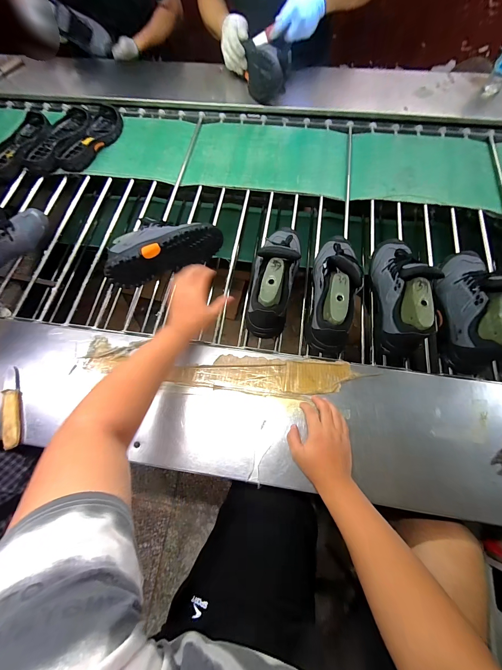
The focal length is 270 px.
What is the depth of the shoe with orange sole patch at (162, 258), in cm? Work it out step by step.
Opposite edges: (103, 271), (220, 230)
True size parallel to the image plane ~ 30.2 cm
Apparent size = sqrt((220 - 103)**2 + (271 - 230)**2) = 124 px
Distance from the camera = focal length * true size / apparent size = 270 * 30.2 / 124 = 65.8 cm
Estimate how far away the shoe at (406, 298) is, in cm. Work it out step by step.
Opposite edges: (401, 241), (401, 358)
True size parallel to the image plane ~ 24.9 cm
Apparent size = 358 - 241 = 117 px
Distance from the camera = focal length * true size / apparent size = 270 * 24.9 / 117 = 57.5 cm
